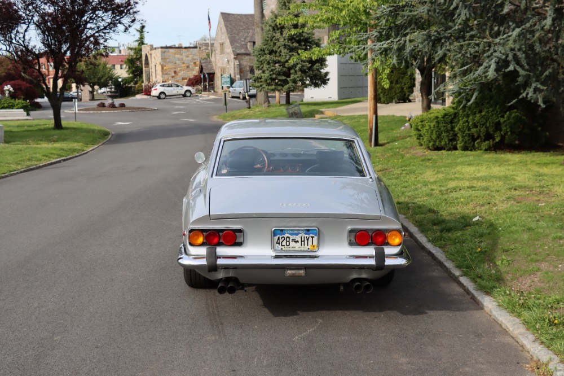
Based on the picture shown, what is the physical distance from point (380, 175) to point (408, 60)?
2.47m

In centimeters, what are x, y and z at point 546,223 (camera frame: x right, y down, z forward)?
(331, 44, 773)

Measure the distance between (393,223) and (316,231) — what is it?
25.7 inches

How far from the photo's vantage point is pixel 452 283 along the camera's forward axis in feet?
20.7

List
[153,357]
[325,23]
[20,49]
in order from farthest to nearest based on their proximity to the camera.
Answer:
[20,49] > [325,23] > [153,357]

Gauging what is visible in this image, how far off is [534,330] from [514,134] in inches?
404

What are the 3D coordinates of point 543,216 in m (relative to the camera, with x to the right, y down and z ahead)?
(3.44, 0.37, 8.12)

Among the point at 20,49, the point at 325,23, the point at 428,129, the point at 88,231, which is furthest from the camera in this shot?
the point at 20,49

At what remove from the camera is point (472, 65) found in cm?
1174

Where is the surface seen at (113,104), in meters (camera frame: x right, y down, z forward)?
(-13.10, -6.45, 47.94)

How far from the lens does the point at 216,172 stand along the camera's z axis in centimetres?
596

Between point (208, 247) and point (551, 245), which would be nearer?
point (208, 247)

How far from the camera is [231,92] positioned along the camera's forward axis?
56969mm

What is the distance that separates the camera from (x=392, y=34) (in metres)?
13.2

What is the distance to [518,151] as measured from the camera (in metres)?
14.5

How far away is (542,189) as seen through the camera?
9.91 metres

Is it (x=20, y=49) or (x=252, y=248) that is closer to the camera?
(x=252, y=248)

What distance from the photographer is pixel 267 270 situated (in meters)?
4.98

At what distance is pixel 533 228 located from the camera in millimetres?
7551

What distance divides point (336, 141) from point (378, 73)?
1148 cm

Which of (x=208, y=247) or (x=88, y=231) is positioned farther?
(x=88, y=231)

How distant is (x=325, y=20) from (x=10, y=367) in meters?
14.8

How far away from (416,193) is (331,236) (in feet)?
18.9
